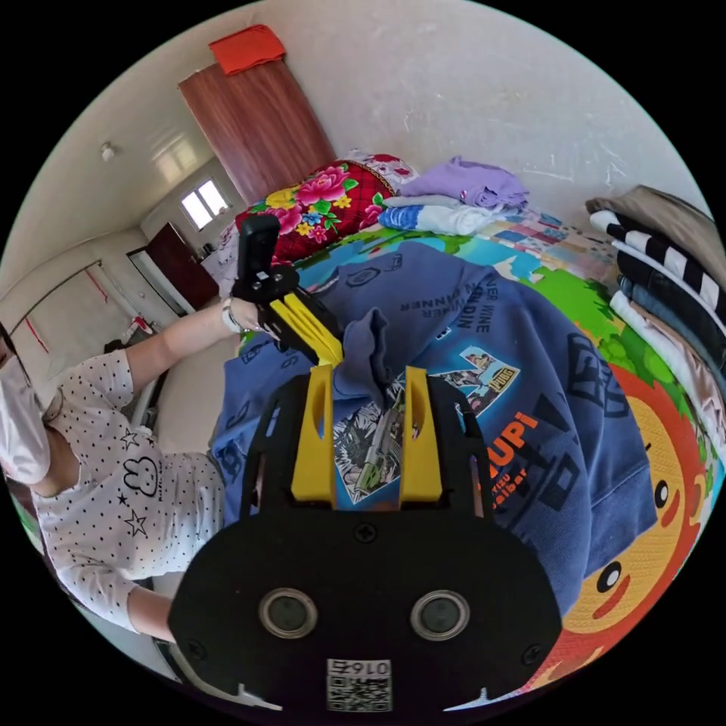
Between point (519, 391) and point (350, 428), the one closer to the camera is point (519, 391).
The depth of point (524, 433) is 0.160 metres.
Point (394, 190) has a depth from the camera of 0.762 metres.
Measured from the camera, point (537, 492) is 0.116 metres away.
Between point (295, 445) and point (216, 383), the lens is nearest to point (295, 445).
